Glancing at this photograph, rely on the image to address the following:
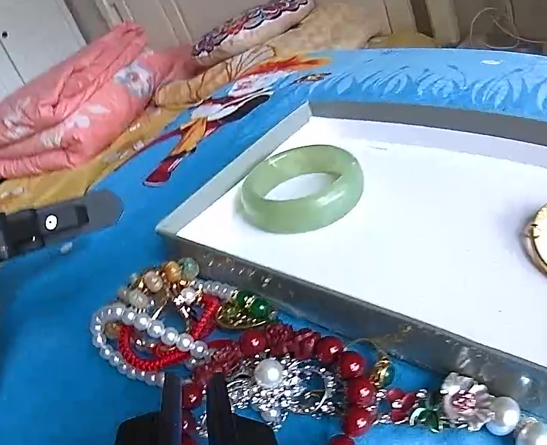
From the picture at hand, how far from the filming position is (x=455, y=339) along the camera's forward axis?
0.428 feet

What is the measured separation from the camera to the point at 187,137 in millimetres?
442

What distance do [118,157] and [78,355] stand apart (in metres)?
0.839

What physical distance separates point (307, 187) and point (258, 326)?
120mm

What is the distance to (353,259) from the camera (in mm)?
215

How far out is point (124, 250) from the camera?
11.62 inches

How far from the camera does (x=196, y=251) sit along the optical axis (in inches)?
8.59

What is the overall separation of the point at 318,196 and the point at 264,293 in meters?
0.066

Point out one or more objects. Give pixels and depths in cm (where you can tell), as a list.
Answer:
- red bead bracelet [344,378]
- green jade bangle [301,188]
- silver brooch [279,385]: 16.0 cm
- pearl earring [502,420]: 11.9 cm
- grey box [440,334]: 13.4 cm

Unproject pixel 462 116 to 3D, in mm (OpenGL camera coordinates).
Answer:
(127, 72, -255)

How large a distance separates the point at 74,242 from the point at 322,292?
254mm

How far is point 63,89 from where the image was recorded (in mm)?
1016

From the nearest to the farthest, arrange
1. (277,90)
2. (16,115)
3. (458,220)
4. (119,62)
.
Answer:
(458,220)
(277,90)
(16,115)
(119,62)

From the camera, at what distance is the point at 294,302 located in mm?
186

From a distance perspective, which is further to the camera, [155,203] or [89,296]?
[155,203]

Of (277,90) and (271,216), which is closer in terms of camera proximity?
(271,216)

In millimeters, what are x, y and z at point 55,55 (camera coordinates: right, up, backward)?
(-1133, 971, -1980)

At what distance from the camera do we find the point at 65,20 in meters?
1.975
